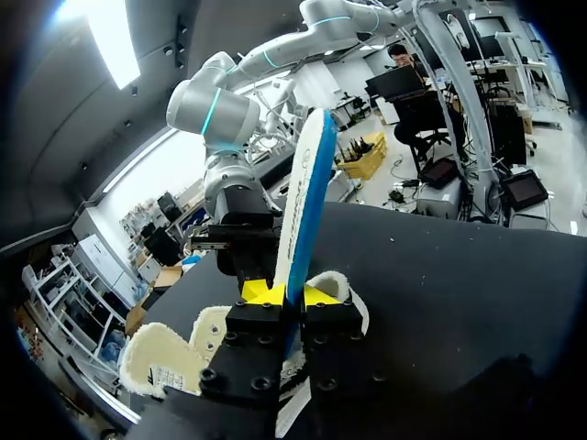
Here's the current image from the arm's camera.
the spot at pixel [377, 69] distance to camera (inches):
190.5
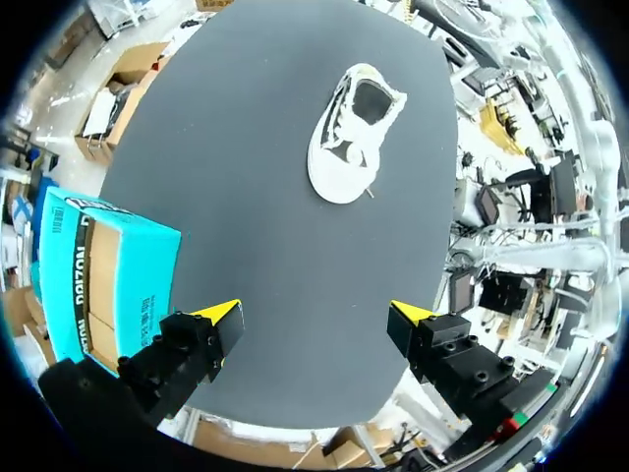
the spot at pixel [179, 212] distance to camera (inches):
10.3
